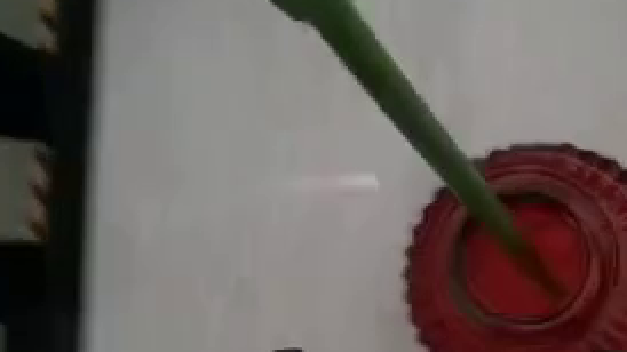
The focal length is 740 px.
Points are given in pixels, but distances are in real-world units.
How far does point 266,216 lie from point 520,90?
0.327 feet

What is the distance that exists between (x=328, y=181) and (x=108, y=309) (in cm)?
10.0

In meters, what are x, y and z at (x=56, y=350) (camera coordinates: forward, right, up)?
(0.295, -0.100, -0.069)

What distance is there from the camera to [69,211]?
30.4cm

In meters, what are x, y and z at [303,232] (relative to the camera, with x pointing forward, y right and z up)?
(0.266, -0.003, -0.020)

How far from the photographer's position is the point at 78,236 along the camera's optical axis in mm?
300

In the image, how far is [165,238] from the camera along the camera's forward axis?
0.29m

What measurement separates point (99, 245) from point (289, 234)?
0.08m

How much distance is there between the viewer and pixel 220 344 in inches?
10.63

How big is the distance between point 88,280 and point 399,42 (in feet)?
0.49

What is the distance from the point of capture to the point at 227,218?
278 millimetres

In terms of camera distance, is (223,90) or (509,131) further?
(223,90)

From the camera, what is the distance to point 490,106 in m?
0.25

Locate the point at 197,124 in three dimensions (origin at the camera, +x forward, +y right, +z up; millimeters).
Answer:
(290, -43, 19)

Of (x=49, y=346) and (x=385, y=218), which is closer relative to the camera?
(x=385, y=218)

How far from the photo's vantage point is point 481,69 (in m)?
0.25

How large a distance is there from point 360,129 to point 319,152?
0.02m

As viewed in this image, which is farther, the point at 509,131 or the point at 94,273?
the point at 94,273

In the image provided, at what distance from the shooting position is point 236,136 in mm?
283

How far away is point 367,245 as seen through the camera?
0.842ft

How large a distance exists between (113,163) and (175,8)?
0.07 metres
